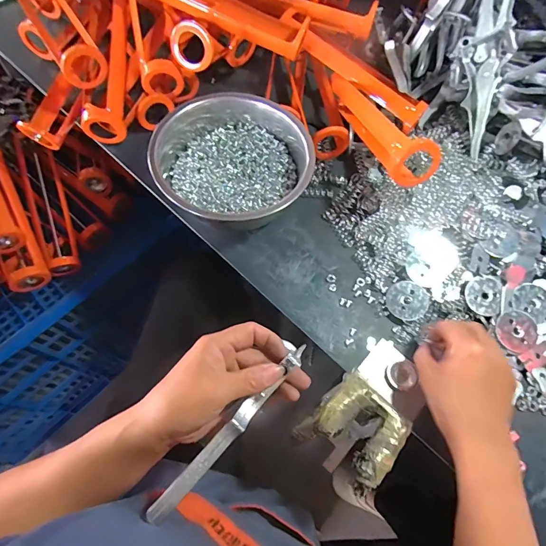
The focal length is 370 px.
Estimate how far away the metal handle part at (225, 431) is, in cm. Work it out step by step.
Edge pixels: (306, 346), (149, 522)
True size: about 18.8 cm
Size in pixels = sqrt((306 - 149)^2 + (522 - 346)^2) = 236 px
Distance = focal length * true size / size in pixels = 370 * 18.8 / 236 = 29.5 cm
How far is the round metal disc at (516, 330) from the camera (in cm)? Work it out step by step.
Edge pixels: (516, 311), (517, 354)
True size: about 4.9 cm
Size in pixels = sqrt((517 - 516)^2 + (354 - 311)^2) = 43 px
Distance = focal length * true size / size in pixels = 370 * 4.9 / 43 = 42.2 cm
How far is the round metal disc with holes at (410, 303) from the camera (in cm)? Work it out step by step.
Edge pixels: (384, 301), (430, 301)
True size: about 5.3 cm
Size in pixels = 430 - 384 = 46 px
Distance = focal length * true size / size in pixels = 370 * 5.3 / 46 = 42.6 cm
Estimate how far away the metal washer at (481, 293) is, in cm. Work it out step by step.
Edge pixels: (484, 275), (484, 317)
True size: about 4.9 cm
Size in pixels = 317 - 275 = 42 px
Distance = focal length * true size / size in pixels = 370 * 4.9 / 42 = 43.2 cm
